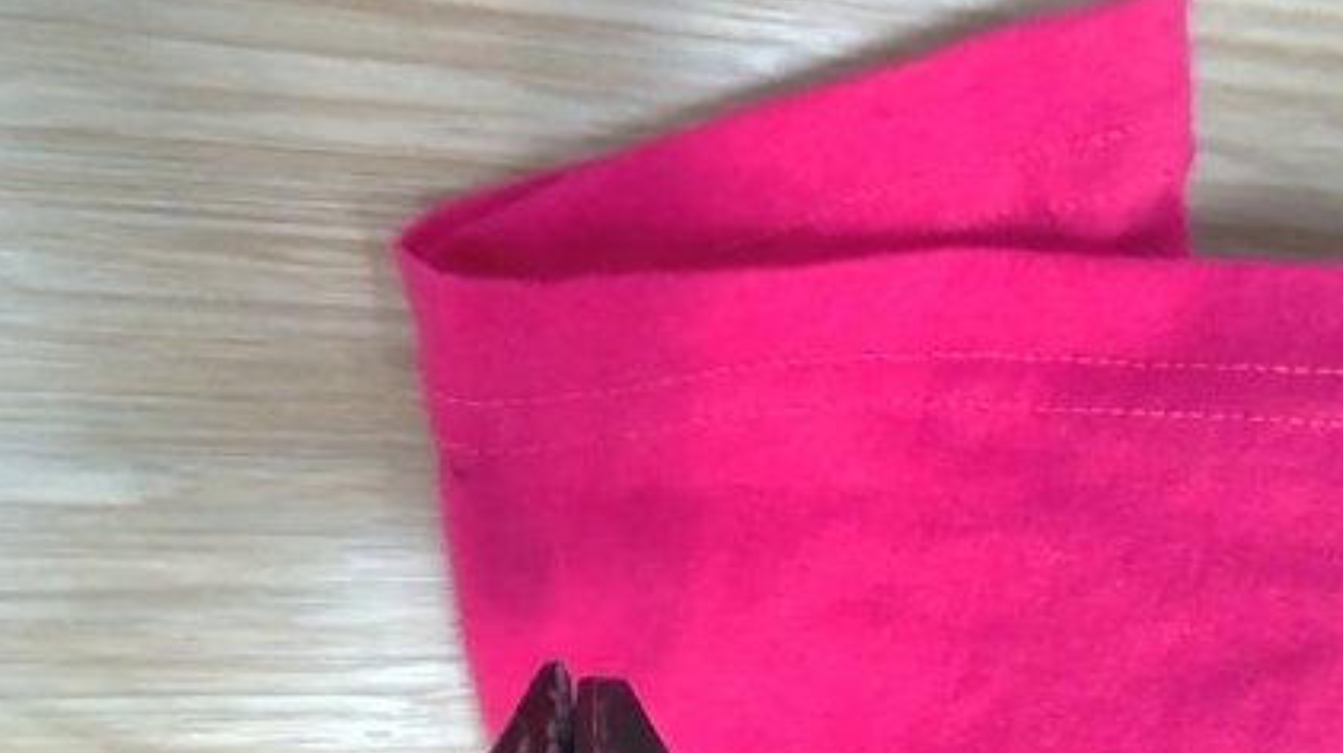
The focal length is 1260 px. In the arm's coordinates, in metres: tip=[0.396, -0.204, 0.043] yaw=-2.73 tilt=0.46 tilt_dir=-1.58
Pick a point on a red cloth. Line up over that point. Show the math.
Red cloth: pixel (1006, 534)
Going straight down, the gripper lands at: (548, 609)
Error right in the image ≈ 0.060 m
Error up in the image ≈ 0.011 m
Image right, in the arm's axes = (cos(yaw), sin(yaw)) = (cos(-2.73), sin(-2.73)) = (-0.916, -0.400)
Image up, in the arm's axes = (-sin(yaw), cos(yaw)) = (0.400, -0.916)
Move = error right · image right + error up · image up = 0.060 · (-0.916, -0.400) + 0.011 · (0.400, -0.916) = (-0.051, -0.034) m
Goal = tip + move = (0.396, -0.204) + (-0.051, -0.034) = (0.345, -0.238) m
Distance to move = √((-0.051)² + (-0.034)²) = 0.061 m
Lined up already (within 0.02 m)? 0.061 ≥ 0.02, so no
